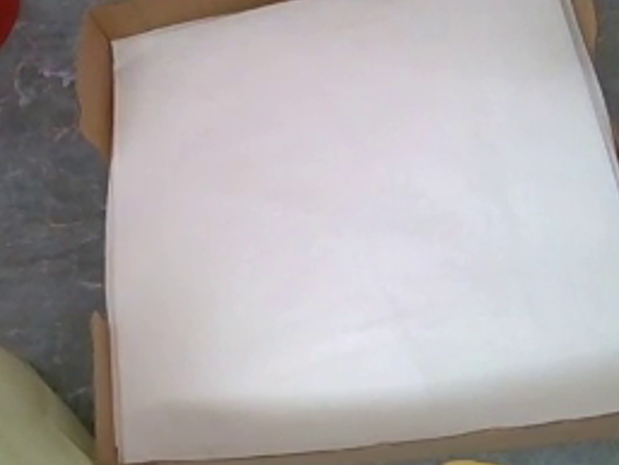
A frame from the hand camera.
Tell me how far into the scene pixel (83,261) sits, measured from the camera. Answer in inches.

I'd estimate 17.1 in.

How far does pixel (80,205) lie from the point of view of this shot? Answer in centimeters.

44.7 cm or so.

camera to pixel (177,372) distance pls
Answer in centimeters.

I'd say 37.4 cm.

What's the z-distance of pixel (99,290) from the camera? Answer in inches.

Looks like 16.9 in.

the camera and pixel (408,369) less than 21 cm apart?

no

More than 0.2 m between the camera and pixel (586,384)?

yes

